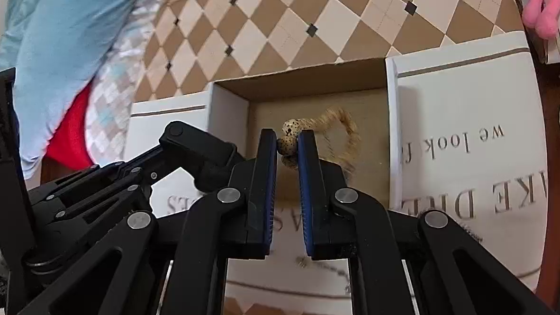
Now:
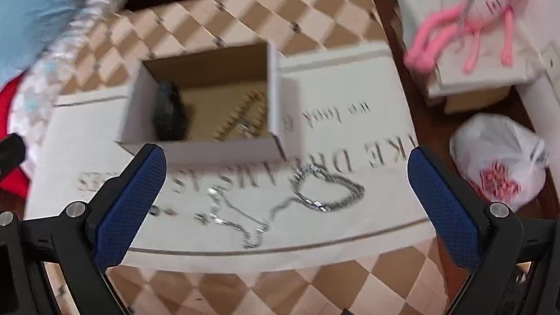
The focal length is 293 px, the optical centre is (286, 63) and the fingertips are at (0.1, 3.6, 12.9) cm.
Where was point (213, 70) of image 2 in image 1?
[313, 83]
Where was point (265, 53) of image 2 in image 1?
[384, 73]
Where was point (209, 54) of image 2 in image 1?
[311, 70]
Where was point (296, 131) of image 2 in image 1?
[414, 164]
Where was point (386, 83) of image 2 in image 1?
[524, 97]
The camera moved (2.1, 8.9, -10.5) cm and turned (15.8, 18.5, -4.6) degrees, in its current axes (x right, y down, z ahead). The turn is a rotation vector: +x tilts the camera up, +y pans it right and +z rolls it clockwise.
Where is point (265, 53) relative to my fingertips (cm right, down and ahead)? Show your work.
Match in image 1: (384, 73)
Lens distortion: small
With the camera's turn undone = (384, 73) rotated by (-15.8, -18.5, 4.6) degrees = (283, 159)
Disparity in y = 159 − 53 = 106 px
Pixels from centre = 159 − 63 = 96 px
Depth = (focal length × move down − pixels from centre × move ahead) ÷ disparity = (293 × 8.9 − 96 × (-10.5)) ÷ 106 = (2607.7 − (-1008)) ÷ 106 = 3615.7 ÷ 106 = 34.1 cm
Right of the camera = (x − centre x) × depth ÷ focal length = (265 − 286) × 34.1 ÷ 293 = -2.4 cm
Down from the camera = (y − centre y) × depth ÷ focal length = (53 − 63) × 34.1 ÷ 293 = -1.2 cm
Offset = (right, down, depth) − fingertips = (-2.4, -1.2, 34.1) − (0.1, 3.6, 12.9) = (-2.5, -4.8, 21.2) cm
Would closing now pinch that exact spot? no
